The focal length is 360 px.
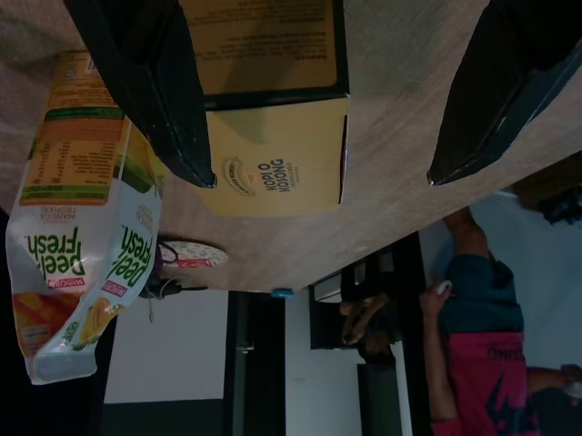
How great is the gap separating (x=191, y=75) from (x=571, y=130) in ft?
1.397

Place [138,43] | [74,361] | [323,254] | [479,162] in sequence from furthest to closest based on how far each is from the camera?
[323,254] > [74,361] > [479,162] > [138,43]

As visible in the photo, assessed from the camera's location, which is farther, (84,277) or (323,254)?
(323,254)

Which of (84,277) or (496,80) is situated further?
(84,277)

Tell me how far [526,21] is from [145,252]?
243 mm

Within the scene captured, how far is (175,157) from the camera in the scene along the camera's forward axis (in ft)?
0.302

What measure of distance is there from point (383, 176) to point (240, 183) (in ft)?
0.872

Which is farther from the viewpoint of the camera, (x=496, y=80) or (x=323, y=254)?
(x=323, y=254)

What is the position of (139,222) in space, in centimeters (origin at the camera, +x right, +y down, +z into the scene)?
(-10.2, -0.1, 24.4)

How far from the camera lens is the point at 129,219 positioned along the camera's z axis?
0.233 meters

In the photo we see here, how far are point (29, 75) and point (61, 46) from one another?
0.153 ft

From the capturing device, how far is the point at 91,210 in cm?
21.7

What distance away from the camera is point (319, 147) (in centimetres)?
18.5

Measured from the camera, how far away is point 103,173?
22.7cm

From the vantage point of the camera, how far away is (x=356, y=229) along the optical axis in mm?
613

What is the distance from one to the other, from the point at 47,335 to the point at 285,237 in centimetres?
45.4

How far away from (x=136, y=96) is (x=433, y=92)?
28.4 centimetres

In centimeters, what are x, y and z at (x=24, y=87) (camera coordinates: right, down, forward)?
(-22.0, -11.2, 29.6)

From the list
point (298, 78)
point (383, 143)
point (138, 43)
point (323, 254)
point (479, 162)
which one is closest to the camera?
point (138, 43)

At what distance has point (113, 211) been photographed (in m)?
0.220

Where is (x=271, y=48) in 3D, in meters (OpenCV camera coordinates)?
(-0.008, -0.079, 0.162)

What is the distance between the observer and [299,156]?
0.628 feet

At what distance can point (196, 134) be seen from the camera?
3.90 inches
